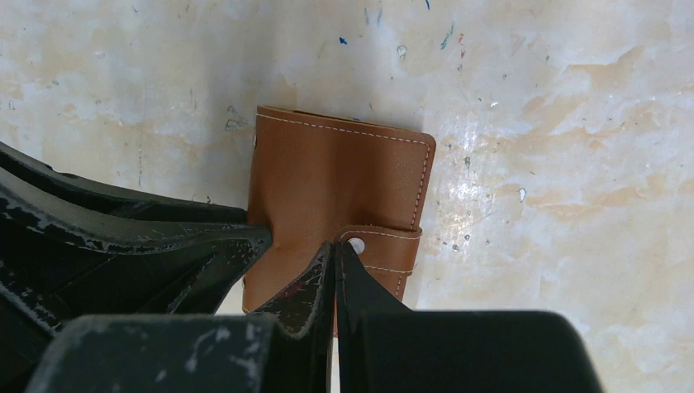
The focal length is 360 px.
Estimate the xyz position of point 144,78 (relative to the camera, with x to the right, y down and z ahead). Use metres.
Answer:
(-0.095, -0.056, 0.168)

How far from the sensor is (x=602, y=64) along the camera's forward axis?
0.484 feet

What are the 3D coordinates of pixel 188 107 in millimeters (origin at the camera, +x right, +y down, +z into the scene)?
(-75, -42, 169)

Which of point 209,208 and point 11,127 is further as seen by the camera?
point 11,127

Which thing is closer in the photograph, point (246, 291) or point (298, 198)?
point (298, 198)

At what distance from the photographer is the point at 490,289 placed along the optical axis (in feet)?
0.589

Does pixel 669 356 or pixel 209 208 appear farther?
pixel 669 356

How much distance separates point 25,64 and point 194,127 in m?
0.087

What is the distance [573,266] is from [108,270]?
0.631 feet

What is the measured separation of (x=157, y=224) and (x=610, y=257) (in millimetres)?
197

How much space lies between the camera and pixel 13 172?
0.092 metres

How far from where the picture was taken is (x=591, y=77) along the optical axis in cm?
14.9

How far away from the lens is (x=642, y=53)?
0.145 m

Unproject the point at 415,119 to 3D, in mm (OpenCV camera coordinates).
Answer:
(31, -35, 161)

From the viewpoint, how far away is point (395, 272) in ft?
0.533

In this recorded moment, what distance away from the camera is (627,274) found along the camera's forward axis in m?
0.171

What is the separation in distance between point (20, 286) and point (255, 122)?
11.4 centimetres

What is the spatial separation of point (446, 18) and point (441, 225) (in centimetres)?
9.2

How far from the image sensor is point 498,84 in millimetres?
154

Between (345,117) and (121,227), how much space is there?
0.330ft

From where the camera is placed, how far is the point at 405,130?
14.9cm
